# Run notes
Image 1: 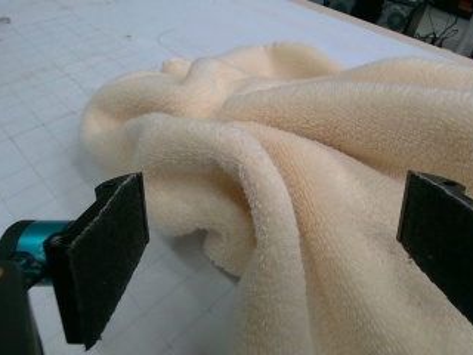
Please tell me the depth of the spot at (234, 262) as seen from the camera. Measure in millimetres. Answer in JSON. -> {"estimate_mm": 158}
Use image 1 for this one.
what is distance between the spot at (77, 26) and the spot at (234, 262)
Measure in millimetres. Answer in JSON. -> {"estimate_mm": 363}
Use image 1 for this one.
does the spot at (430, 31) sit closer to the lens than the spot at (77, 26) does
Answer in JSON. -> {"estimate": false}
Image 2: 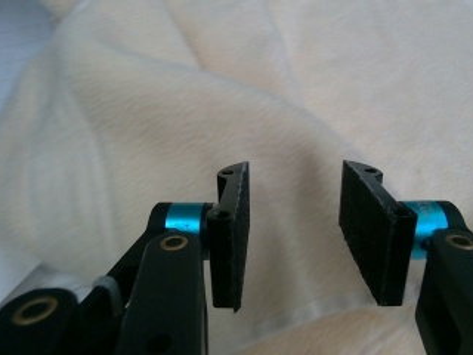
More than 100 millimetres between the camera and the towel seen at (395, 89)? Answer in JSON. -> {"estimate": true}
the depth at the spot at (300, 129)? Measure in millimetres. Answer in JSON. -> {"estimate_mm": 152}
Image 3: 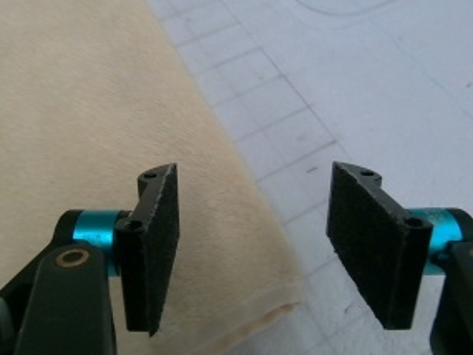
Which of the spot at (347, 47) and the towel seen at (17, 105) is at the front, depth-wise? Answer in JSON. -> {"estimate": "towel seen at (17, 105)"}
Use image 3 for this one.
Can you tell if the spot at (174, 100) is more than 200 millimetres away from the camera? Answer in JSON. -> {"estimate": false}
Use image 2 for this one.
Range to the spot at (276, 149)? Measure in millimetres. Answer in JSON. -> {"estimate_mm": 155}
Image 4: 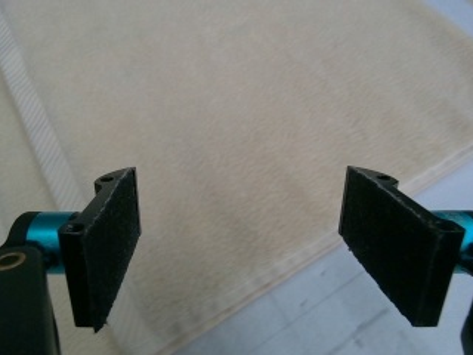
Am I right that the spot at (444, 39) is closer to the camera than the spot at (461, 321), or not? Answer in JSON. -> {"estimate": false}
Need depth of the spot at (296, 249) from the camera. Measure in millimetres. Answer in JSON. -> {"estimate_mm": 171}
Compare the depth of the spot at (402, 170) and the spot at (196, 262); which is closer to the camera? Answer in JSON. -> {"estimate": "spot at (196, 262)"}
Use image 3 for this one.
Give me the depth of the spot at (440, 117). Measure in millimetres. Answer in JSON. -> {"estimate_mm": 158}
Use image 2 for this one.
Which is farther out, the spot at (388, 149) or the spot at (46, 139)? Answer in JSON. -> {"estimate": "spot at (388, 149)"}
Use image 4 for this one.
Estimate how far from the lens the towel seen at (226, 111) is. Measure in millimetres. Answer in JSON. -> {"estimate_mm": 209}
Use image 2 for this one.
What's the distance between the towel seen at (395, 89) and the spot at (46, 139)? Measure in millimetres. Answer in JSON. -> {"estimate_mm": 241}
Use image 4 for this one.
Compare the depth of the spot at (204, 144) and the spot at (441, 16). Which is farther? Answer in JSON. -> {"estimate": "spot at (441, 16)"}
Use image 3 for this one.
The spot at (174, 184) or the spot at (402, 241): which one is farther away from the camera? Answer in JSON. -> {"estimate": "spot at (174, 184)"}
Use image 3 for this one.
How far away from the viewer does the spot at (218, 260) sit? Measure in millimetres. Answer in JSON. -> {"estimate_mm": 125}
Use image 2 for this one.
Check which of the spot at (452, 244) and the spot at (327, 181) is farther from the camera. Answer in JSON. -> {"estimate": "spot at (327, 181)"}
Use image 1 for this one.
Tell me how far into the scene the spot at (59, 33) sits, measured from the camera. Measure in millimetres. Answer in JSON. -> {"estimate_mm": 361}
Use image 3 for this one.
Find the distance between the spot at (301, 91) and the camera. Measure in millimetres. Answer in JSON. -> {"estimate_mm": 160}
